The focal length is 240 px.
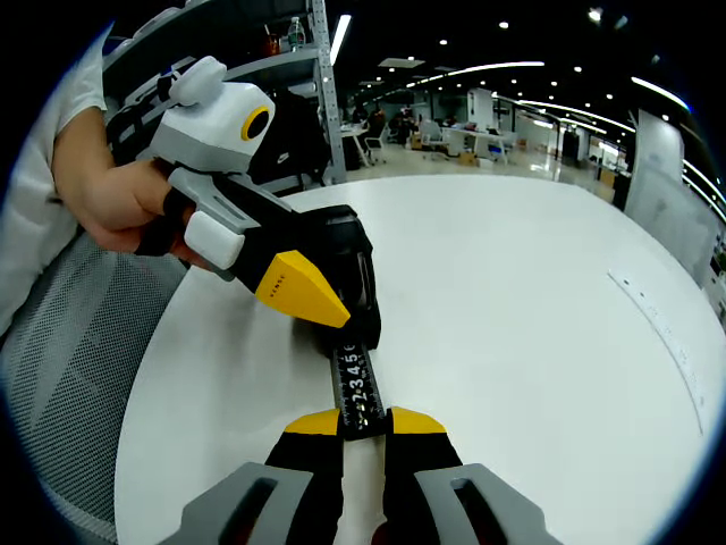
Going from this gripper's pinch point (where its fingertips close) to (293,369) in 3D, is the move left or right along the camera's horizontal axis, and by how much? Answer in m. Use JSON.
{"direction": "left", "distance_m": 0.058}

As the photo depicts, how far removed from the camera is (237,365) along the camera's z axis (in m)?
0.170

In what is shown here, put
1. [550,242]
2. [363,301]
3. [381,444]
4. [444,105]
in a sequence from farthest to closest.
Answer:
[444,105]
[550,242]
[363,301]
[381,444]

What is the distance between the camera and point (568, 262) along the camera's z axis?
8.99 inches

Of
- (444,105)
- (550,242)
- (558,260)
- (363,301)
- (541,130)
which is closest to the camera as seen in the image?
(363,301)

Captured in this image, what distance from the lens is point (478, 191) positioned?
0.451 metres

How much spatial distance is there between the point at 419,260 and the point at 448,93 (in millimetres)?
6528

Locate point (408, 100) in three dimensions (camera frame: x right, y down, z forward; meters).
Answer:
(1.044, -4.611, 4.549)

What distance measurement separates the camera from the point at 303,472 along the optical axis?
0.052 meters

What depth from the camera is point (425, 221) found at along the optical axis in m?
0.341

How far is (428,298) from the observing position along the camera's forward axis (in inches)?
8.35

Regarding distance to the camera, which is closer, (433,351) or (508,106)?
(433,351)

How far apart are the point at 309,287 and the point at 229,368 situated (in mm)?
117

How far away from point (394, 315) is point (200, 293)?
9.55 inches

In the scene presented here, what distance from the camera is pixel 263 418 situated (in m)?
0.134

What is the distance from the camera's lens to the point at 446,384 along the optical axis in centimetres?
14.3

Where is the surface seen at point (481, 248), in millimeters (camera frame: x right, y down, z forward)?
(141, -48, 269)

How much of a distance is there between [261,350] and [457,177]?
0.591 meters

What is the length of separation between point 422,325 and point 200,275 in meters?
0.310

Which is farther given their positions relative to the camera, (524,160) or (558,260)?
(524,160)

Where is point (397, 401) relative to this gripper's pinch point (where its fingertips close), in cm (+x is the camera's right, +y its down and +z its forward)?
(1.6, 1.0, 1.4)

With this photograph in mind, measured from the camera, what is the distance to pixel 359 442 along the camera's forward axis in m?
0.114

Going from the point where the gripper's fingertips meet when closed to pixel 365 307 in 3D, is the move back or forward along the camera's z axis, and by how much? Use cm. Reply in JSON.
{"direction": "forward", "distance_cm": 3.3}

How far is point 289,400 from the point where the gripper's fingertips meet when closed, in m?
0.061

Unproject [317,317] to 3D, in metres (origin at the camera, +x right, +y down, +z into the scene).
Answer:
(-0.027, 0.016, 0.127)

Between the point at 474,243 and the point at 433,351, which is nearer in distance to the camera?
the point at 433,351

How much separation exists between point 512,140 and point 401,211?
567.5 cm
